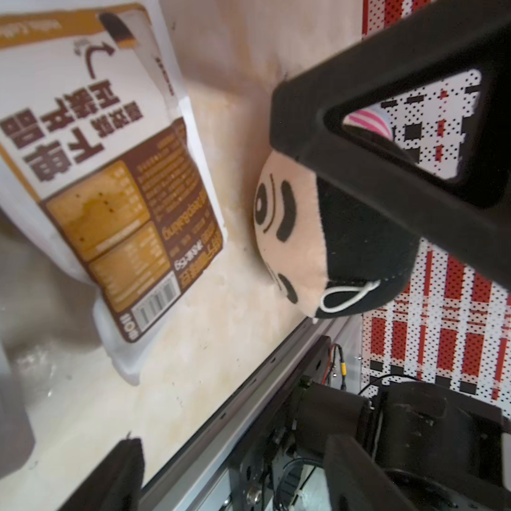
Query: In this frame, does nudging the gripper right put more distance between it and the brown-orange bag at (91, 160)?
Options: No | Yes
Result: Yes
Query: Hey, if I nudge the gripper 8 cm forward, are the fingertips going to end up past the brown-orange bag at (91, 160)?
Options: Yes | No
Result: Yes
